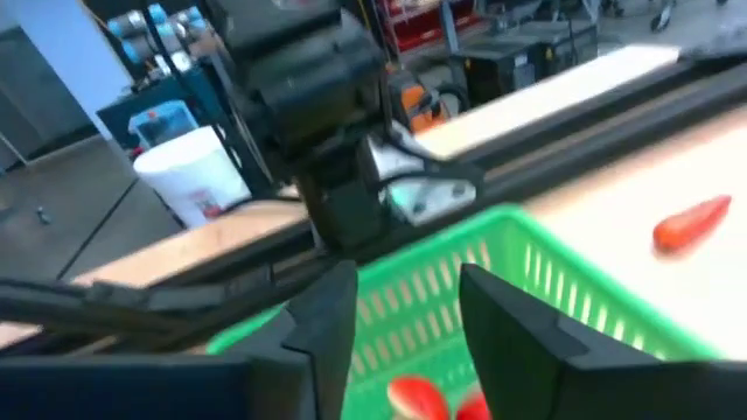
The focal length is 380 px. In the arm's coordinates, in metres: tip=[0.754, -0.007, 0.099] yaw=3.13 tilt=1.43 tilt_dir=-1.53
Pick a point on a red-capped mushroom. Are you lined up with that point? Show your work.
Red-capped mushroom: at (416, 398)
Spot straight below the gripper: (465, 400)
Gap right in the picture ≈ -0.018 m
Gap up in the picture ≈ 0.006 m
Picture right, in the arm's axes = (cos(yaw), sin(yaw)) = (cos(3.13), sin(3.13)) = (-1.000, 0.012)
Picture up, in the arm's axes = (-sin(yaw), cos(yaw)) = (-0.012, -1.000)
Move = gap right × picture right + gap up × picture up = -0.018 × (-1.000, 0.012) + 0.006 × (-0.012, -1.000) = (0.018, -0.006) m
Goal = tip + move = (0.754, -0.007) + (0.018, -0.006) = (0.772, -0.013) m
Length of the move = √(0.018² + (-0.006)²) = 0.019 m
Lined up (within 0.02 m)? 0.019 < 0.02, so yes
